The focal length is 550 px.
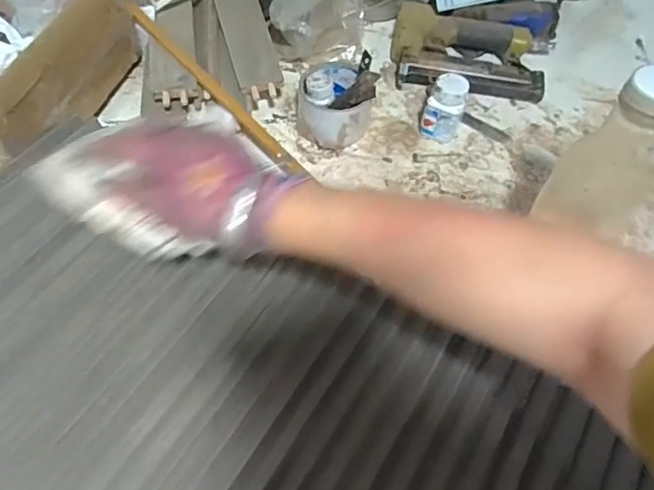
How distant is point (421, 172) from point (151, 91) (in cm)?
32.6

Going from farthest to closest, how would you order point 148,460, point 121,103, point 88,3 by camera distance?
1. point 121,103
2. point 88,3
3. point 148,460

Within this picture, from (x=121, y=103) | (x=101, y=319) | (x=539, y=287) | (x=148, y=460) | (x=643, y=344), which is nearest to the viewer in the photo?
(x=643, y=344)

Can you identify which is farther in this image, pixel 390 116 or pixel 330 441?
pixel 390 116

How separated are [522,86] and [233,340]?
0.475 meters

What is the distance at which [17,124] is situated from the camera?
50.2cm

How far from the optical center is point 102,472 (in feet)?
1.199

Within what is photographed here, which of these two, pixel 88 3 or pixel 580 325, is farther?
pixel 88 3

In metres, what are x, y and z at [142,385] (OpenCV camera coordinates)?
(-0.133, 0.101, 0.397)

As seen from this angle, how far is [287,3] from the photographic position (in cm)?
66.4

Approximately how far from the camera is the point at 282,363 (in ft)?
1.358

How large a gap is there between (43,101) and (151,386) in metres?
0.314

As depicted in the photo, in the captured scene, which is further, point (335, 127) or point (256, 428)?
point (335, 127)

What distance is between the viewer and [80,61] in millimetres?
572

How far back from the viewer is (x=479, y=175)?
2.069ft

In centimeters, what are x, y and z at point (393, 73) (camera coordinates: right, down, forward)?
(8.6, -22.3, 71.5)

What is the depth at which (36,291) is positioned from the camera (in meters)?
0.435

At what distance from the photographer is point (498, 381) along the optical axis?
1.356 ft

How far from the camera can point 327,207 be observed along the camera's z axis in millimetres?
326

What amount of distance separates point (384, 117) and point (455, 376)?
0.367m

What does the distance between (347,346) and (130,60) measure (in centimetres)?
47.2

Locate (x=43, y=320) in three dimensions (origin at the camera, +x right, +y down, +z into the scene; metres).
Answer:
(-0.218, 0.058, 0.421)

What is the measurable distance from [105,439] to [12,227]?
0.668 feet
